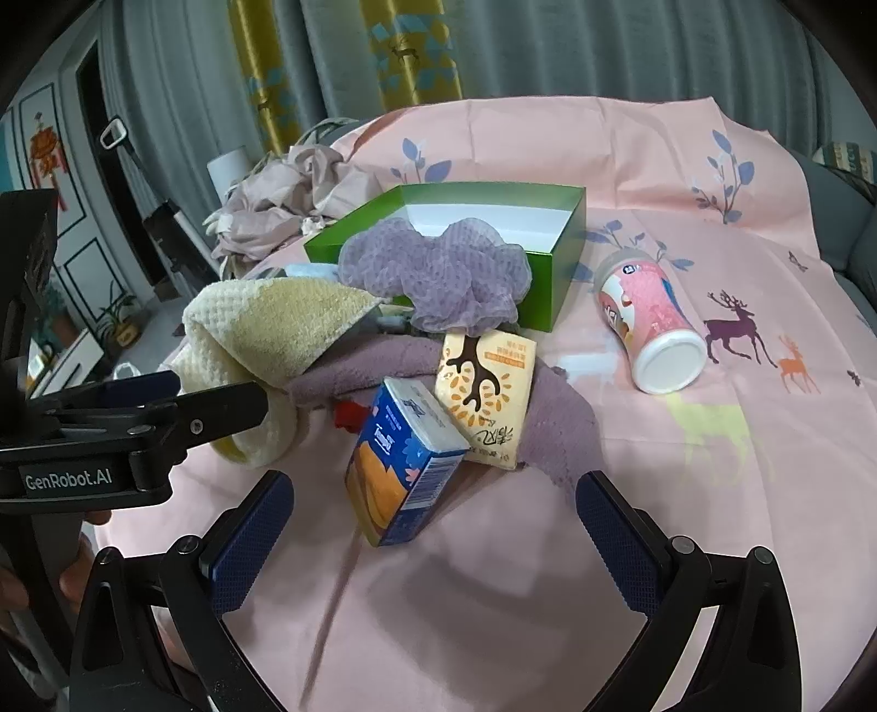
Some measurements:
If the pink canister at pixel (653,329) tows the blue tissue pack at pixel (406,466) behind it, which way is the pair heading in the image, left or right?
right
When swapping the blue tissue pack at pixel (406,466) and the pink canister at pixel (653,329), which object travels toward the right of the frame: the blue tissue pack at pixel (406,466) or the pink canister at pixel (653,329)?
the blue tissue pack
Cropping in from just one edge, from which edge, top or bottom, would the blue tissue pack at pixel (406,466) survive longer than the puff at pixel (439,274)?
top
